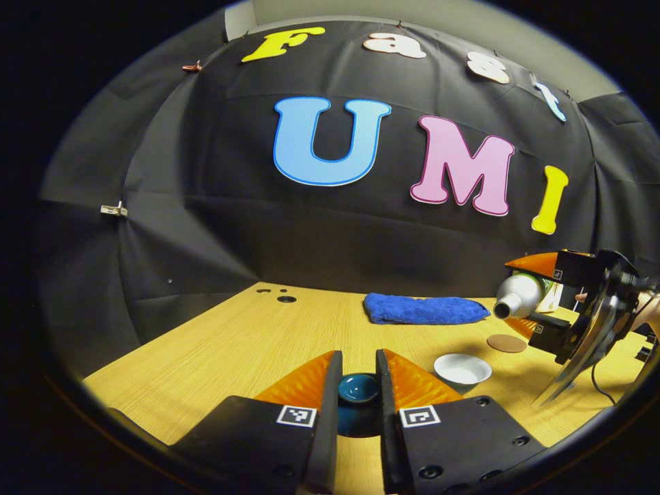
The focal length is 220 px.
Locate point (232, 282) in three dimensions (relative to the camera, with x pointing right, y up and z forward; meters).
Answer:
(-0.327, -0.126, 0.671)

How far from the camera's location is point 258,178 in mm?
583

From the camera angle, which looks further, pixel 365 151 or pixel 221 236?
pixel 221 236

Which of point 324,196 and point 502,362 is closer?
point 502,362

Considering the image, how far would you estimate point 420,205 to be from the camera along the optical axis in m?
0.586

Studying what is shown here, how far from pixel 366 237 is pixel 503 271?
0.526m

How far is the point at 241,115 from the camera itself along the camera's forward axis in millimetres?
538

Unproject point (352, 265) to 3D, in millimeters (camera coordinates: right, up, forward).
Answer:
(66, -62, 654)

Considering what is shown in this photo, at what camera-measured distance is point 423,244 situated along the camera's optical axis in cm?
61.4

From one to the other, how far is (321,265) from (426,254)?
1.063 feet

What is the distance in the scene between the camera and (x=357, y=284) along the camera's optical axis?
671mm

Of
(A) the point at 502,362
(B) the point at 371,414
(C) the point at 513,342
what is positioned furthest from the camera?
(C) the point at 513,342

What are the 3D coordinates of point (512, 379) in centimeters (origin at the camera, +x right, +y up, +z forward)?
(26.6, -22.8, 18.4)

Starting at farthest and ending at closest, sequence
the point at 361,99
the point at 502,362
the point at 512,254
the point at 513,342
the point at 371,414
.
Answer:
the point at 512,254, the point at 361,99, the point at 513,342, the point at 502,362, the point at 371,414

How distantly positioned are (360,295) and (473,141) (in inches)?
26.95

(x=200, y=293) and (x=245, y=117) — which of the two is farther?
(x=200, y=293)

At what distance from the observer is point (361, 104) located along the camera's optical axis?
522 millimetres

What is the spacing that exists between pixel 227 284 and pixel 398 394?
700 millimetres

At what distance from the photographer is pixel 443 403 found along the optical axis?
0.054 m

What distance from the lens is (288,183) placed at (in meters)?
0.590

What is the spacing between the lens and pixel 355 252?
642 mm

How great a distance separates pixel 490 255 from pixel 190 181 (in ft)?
3.373

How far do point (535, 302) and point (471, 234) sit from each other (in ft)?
1.586
